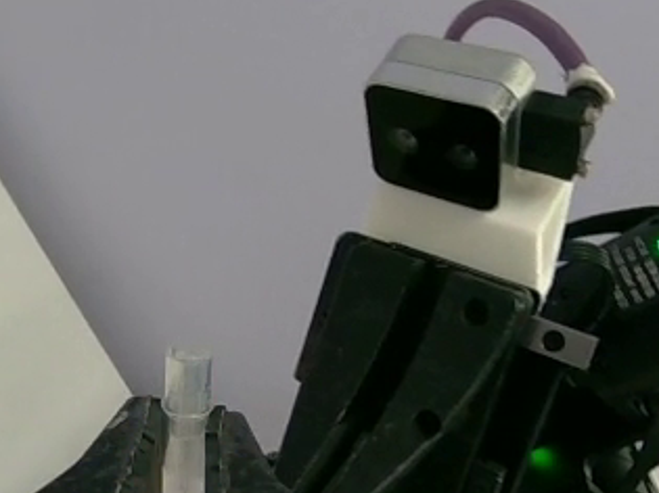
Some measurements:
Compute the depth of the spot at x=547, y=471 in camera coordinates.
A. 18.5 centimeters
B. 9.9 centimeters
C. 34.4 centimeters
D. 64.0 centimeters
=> C. 34.4 centimeters
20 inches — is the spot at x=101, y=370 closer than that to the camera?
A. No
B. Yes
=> A. No
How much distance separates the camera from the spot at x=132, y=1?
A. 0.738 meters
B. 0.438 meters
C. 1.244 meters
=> A. 0.738 meters
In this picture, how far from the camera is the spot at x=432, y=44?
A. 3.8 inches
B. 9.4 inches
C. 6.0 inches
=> B. 9.4 inches
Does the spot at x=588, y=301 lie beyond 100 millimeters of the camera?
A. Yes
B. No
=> A. Yes
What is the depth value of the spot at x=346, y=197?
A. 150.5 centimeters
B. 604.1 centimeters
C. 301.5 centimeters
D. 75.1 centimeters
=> D. 75.1 centimeters
